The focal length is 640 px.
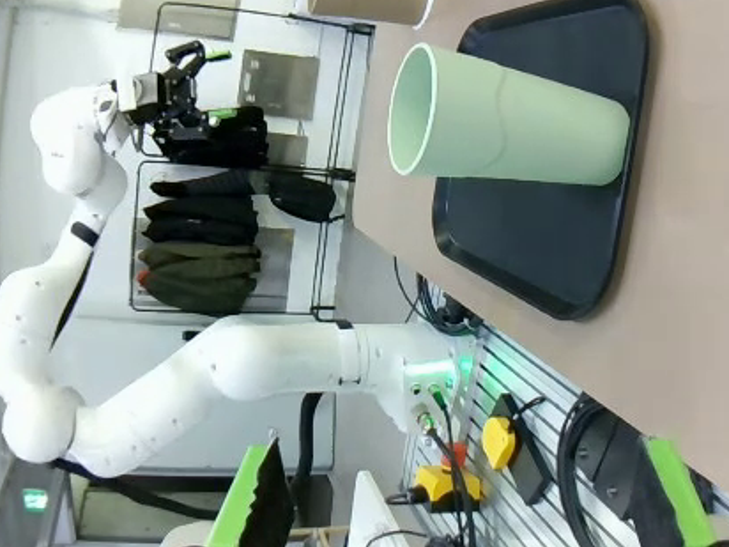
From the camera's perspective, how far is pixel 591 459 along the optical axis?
0.655 m

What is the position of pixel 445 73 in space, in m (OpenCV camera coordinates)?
(0.047, -0.120, 0.372)

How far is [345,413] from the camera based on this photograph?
12.963 feet

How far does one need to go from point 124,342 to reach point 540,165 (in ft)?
14.111

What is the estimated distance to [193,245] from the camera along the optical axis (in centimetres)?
398.9

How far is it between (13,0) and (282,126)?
208.0 centimetres

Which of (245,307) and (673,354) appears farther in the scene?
(245,307)

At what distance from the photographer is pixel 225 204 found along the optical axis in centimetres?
400.3

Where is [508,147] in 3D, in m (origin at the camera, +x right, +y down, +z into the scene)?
(0.091, -0.081, 0.398)

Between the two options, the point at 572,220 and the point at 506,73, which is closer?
the point at 506,73

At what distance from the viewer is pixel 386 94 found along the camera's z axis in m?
0.994

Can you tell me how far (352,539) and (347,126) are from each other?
133.87 inches

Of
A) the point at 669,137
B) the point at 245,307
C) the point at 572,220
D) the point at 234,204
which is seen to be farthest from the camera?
the point at 245,307

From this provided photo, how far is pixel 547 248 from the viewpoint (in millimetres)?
532

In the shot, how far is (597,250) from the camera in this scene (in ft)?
1.520

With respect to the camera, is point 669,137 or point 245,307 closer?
point 669,137

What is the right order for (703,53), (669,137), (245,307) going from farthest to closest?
(245,307)
(669,137)
(703,53)

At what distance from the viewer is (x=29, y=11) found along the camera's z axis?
12.067 ft

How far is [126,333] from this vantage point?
427.5 centimetres

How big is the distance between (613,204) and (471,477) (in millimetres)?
600

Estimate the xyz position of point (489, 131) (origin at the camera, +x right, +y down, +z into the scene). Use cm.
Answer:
(7.6, -8.8, 38.7)

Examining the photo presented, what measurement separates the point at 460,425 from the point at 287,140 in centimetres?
354.4

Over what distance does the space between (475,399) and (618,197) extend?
22.82 inches
